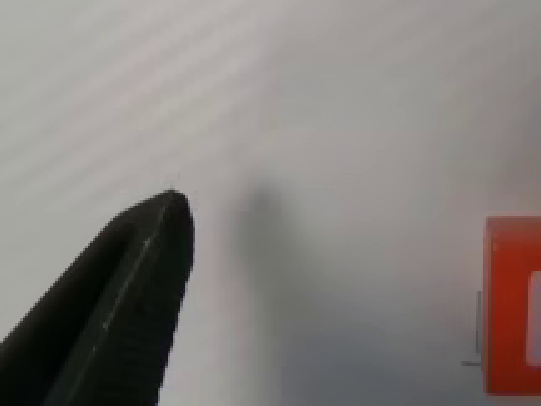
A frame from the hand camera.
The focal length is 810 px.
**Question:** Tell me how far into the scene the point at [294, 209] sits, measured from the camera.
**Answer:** approx. 5.9 inches

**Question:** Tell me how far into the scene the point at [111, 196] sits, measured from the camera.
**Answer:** approx. 6.1 inches

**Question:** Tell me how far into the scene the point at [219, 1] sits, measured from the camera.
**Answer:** approx. 5.7 inches

